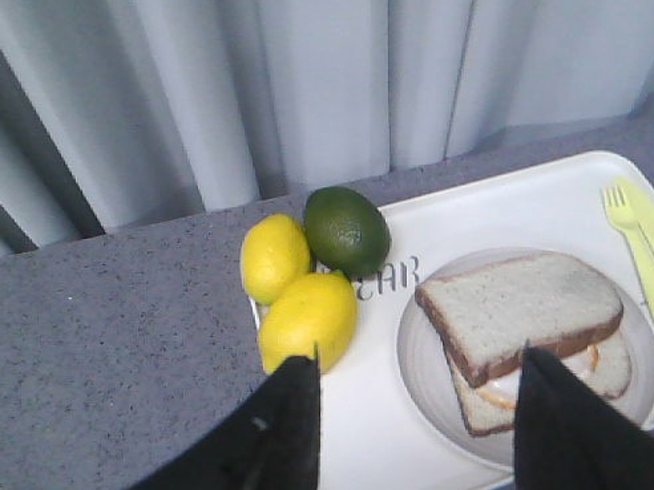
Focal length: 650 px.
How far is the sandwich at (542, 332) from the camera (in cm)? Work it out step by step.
Real size ≈ 13.2 cm
Opposite edges: (447, 360), (622, 309)
Size in pixels = √((622 − 447)² + (360 − 309)²) = 182 px
Depth = focal length × real size / size in pixels = 650 × 13.2 / 182 = 47.1 cm
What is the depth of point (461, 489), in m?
0.448
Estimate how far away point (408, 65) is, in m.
0.539
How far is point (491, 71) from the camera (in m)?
0.570
